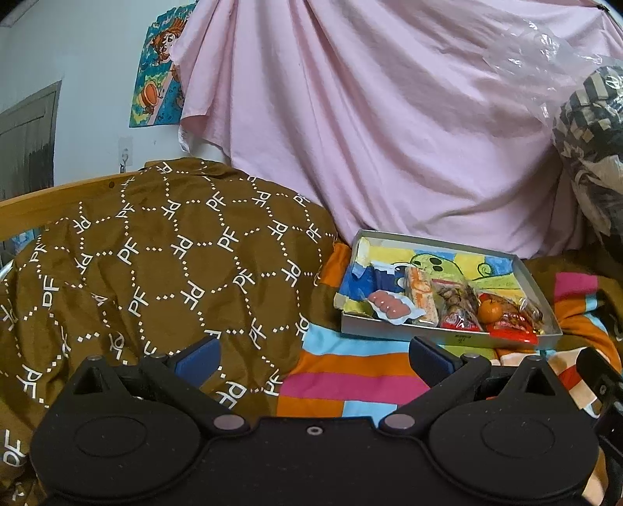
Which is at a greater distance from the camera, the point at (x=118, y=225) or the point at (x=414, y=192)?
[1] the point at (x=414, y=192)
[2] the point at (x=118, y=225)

1

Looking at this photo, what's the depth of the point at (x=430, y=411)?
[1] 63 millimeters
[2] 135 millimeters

1

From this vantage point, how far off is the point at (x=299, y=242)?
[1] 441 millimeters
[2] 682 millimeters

1

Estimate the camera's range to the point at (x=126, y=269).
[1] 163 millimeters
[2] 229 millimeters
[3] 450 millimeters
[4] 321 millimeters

4

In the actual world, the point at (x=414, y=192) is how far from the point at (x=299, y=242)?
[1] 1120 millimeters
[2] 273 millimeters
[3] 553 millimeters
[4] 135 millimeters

2

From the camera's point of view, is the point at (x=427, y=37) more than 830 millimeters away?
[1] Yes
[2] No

2

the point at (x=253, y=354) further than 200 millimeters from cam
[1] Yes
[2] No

1

